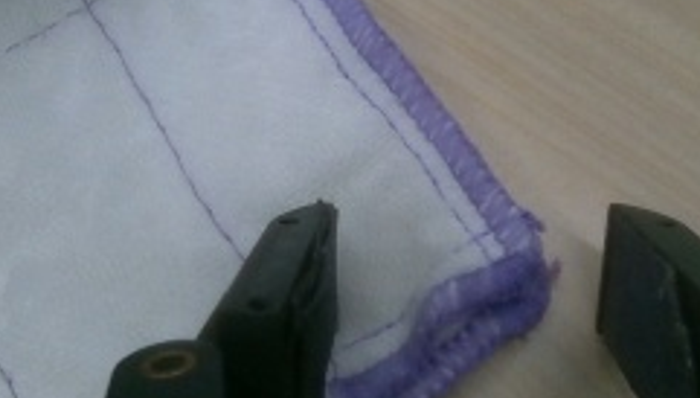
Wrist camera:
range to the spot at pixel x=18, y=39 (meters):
0.143
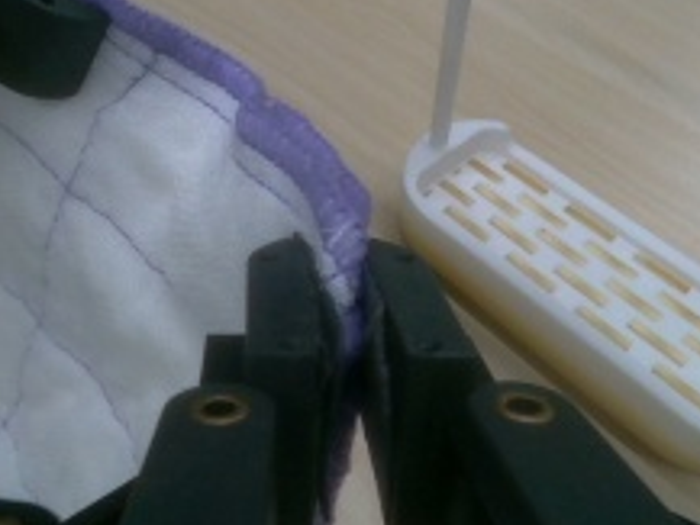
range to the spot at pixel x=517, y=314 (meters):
0.260
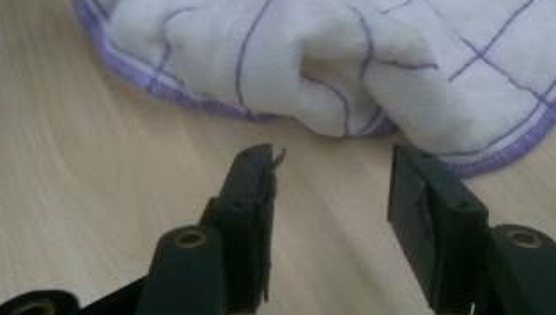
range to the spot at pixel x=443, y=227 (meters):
0.072
